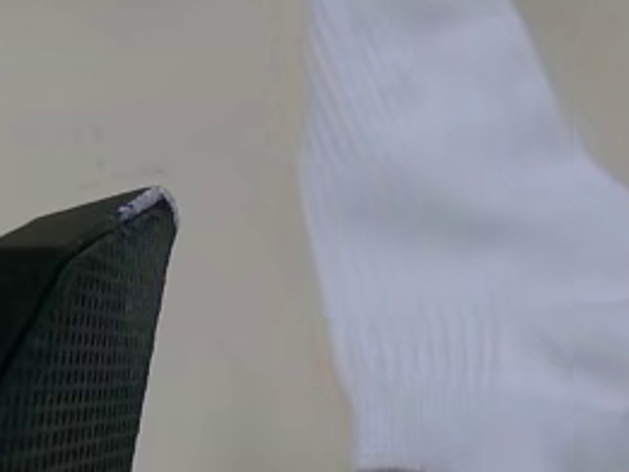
distance from camera to the surface at [509, 261] (cm) = 22.0
Euclidean the surface at [341, 396]–the surface at [396, 266] (cm) = 3.4
distance the surface at [471, 27] to the surface at [509, 261] (cm) = 7.3
camera range to the surface at [471, 27] (cm) = 25.6
depth of the surface at [13, 184] (cm) = 22.6
depth at the surface at [396, 266] (cm) = 21.8
the surface at [398, 198] depth estimate (cm) = 22.7
